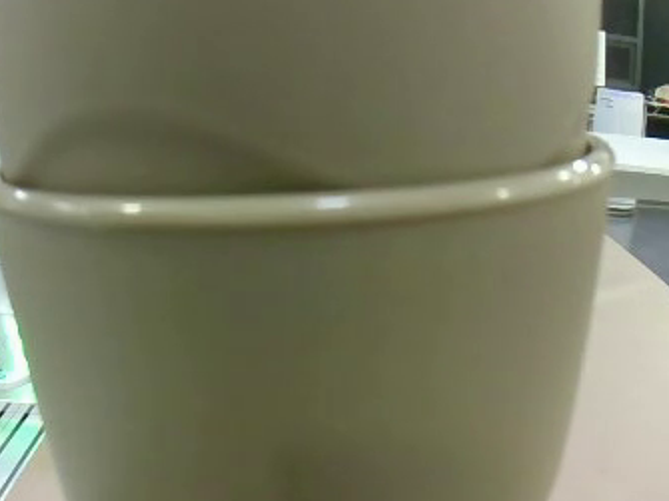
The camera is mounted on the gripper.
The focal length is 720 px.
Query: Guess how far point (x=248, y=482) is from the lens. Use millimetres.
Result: 67 mm.
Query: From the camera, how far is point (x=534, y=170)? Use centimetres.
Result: 6.3 cm.
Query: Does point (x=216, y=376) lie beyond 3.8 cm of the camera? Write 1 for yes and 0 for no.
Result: 1
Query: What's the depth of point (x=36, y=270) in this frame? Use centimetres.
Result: 6.4 cm.
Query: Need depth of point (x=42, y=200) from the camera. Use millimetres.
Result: 61 mm.
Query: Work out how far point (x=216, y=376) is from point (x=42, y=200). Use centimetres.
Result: 2.3 cm.
